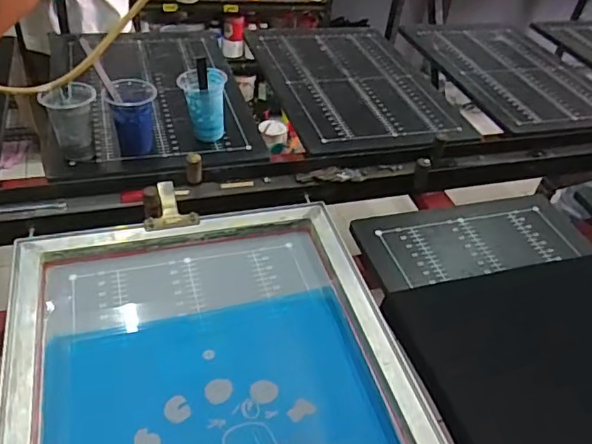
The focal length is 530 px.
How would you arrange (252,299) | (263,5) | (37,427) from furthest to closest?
(263,5) > (252,299) > (37,427)

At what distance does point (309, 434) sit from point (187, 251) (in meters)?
0.34

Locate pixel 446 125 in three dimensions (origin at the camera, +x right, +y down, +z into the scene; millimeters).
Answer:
(350, -224, 1244)

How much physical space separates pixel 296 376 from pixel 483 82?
1092 millimetres

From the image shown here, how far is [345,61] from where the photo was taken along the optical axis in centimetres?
144.1

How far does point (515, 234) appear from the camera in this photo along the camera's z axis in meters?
0.95

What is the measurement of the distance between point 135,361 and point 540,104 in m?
1.18

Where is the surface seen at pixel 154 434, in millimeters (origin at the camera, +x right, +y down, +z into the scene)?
(-160, 240, 604)

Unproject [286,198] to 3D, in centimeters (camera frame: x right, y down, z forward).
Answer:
(-1.7, -4.1, 94.6)

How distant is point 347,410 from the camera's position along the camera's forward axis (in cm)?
65.3

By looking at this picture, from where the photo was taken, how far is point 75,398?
2.052ft

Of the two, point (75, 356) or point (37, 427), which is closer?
point (37, 427)

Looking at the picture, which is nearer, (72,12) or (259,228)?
(259,228)

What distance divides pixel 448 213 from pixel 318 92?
0.46m

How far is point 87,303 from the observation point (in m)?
0.73

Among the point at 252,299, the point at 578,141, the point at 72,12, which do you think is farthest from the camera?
the point at 72,12

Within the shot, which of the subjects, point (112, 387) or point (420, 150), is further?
point (420, 150)

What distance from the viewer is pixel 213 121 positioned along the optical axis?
41.01 inches

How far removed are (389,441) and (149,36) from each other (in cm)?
121.7

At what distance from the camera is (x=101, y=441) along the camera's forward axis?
591 millimetres

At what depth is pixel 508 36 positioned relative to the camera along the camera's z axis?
184.2 centimetres

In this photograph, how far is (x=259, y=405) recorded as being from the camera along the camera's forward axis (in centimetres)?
64.4

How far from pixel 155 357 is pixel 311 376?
0.20m
